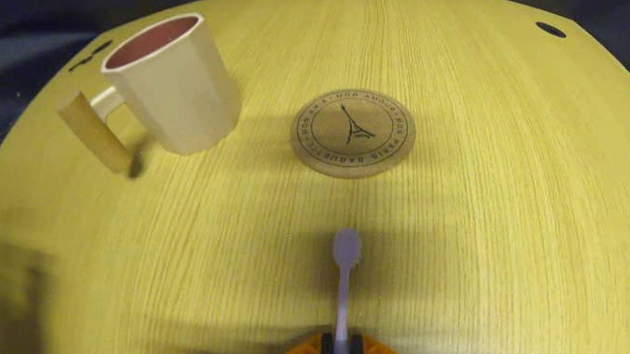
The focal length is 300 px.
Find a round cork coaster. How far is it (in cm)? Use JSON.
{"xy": [351, 125], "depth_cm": 22.2}
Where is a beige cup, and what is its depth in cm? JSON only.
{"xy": [164, 72], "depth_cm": 14.9}
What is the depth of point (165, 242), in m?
0.193
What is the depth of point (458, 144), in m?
0.213
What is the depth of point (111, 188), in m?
0.223
